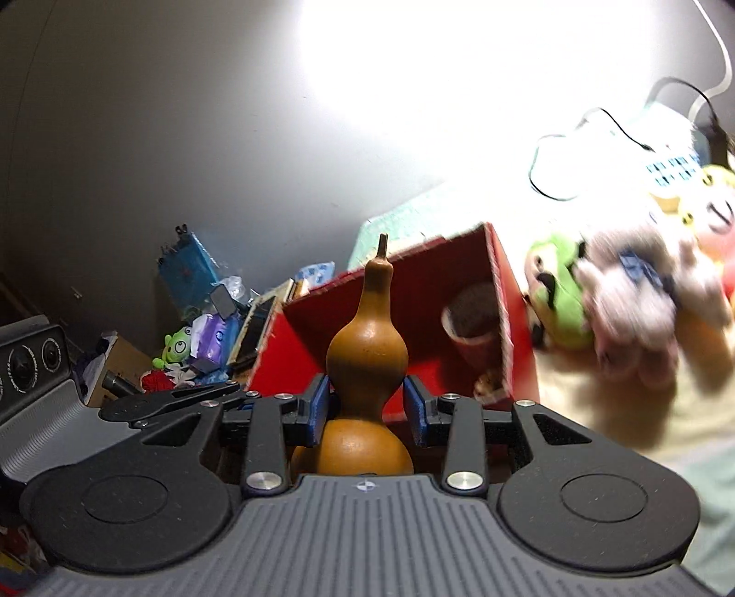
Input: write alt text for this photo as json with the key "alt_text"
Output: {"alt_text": "a brown gourd between the blue-tipped fingers of a gripper, with an open red box behind it and plush toys to the right"}
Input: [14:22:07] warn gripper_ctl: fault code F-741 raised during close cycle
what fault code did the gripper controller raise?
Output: the fault code was F-741.
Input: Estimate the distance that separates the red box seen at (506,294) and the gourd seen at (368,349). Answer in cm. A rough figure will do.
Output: about 17 centimetres
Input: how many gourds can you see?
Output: there's one gourd.
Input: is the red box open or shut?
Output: the red box is open.
